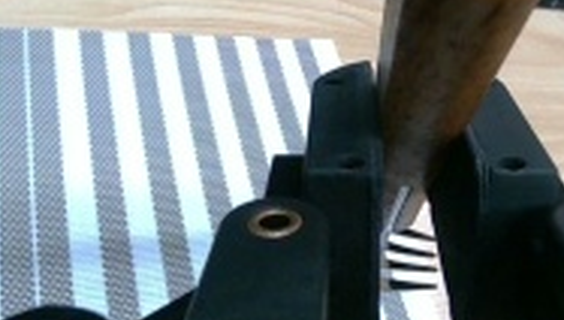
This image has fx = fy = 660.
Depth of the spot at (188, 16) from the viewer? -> Close to 35.0 centimetres.
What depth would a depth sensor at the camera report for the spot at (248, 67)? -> I'd say 34.3 centimetres.
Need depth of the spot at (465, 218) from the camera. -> The depth is 8.0 centimetres.
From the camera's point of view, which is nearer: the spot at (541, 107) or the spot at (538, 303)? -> That's the spot at (538, 303).
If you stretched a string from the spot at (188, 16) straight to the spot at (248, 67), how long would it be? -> Just about 4.4 centimetres.
